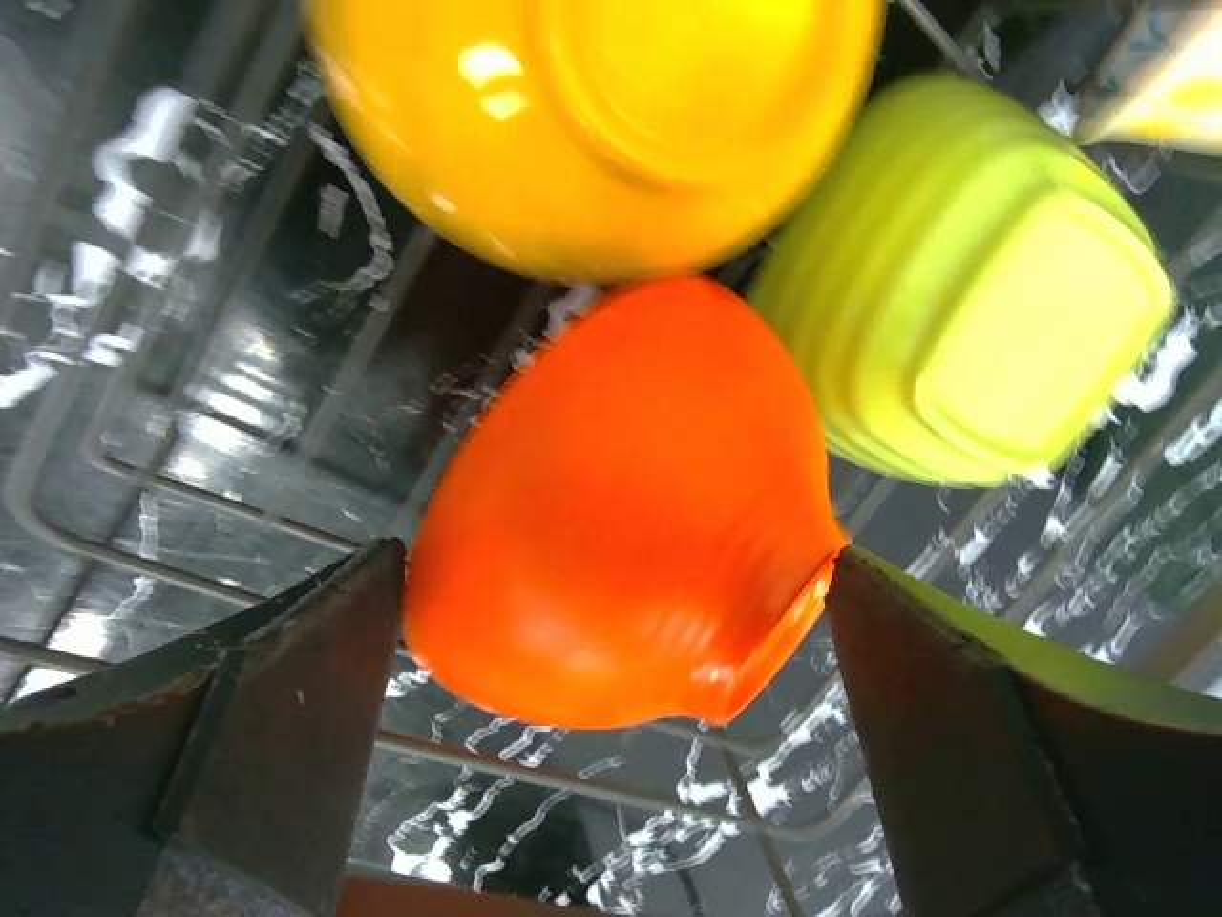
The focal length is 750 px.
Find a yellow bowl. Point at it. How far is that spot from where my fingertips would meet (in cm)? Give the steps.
Where the fingertips would meet: pixel (609, 564), depth ≈ 14.9 cm
Yellow bowl: pixel (604, 142), depth ≈ 12.0 cm
Forward = object depth - fingertip depth = 12.0 - 14.9 = -2.9 cm
Right of the fingertips ≈ -0.1 cm
Down from the fingertips ≈ -7.2 cm
Straight-line distance = √(forward² + right² + down²) = √((-2.9)² + (-0.1)² + (-7.2)²) = 7.8 cm
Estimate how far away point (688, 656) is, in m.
0.134
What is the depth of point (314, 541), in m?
0.221
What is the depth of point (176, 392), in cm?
19.0
